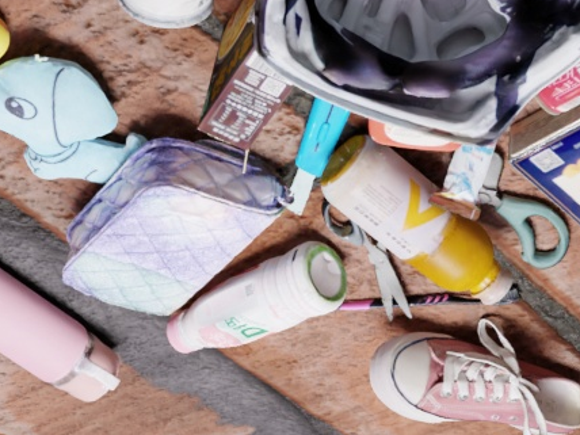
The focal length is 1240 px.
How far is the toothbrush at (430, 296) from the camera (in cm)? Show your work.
Edges: (342, 309), (521, 293)
Real span across the view ≈ 17.4 cm
Apparent span = √((521 − 342)² + (309 − 293)²) = 180 px
Depth = focal length × real span ÷ apparent span = 1240 × 17.4 ÷ 180 = 119.9 cm
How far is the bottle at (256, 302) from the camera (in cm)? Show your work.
Edges: (170, 345), (343, 261)
Real span across the view ≈ 18.2 cm
Apparent span = √((343 − 170)² + (345 − 261)²) = 192 px
Depth = focal length × real span ÷ apparent span = 1240 × 18.2 ÷ 192 = 117.5 cm
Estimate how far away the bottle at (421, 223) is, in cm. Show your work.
Edges: (331, 155), (508, 293)
Real span across the view ≈ 19.2 cm
Apparent span = √((508 − 331)² + (293 − 155)²) = 224 px
Depth = focal length × real span ÷ apparent span = 1240 × 19.2 ÷ 224 = 106.3 cm
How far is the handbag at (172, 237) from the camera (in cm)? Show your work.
Edges: (238, 149), (91, 297)
Real span across the view ≈ 18.3 cm
Apparent span = √((238 − 91)² + (297 − 149)²) = 209 px
Depth = focal length × real span ÷ apparent span = 1240 × 18.3 ÷ 209 = 108.6 cm
